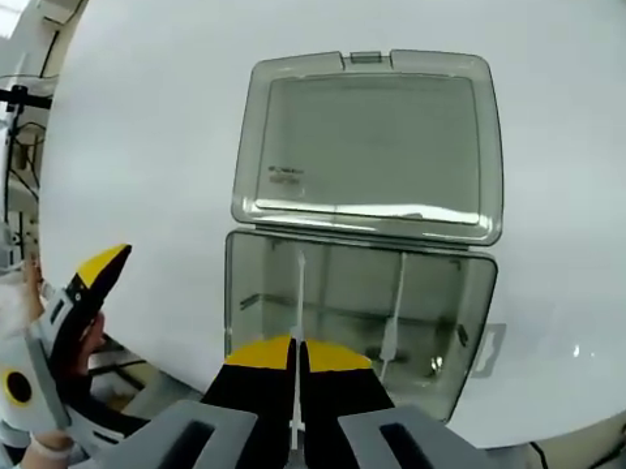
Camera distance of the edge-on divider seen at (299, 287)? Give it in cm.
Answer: 20.3
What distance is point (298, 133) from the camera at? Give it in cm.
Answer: 17.0
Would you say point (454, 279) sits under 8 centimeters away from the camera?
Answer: no
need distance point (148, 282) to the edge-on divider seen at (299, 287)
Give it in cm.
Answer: 18.3
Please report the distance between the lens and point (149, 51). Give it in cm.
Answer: 24.7
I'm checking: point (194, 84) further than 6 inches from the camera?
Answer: yes
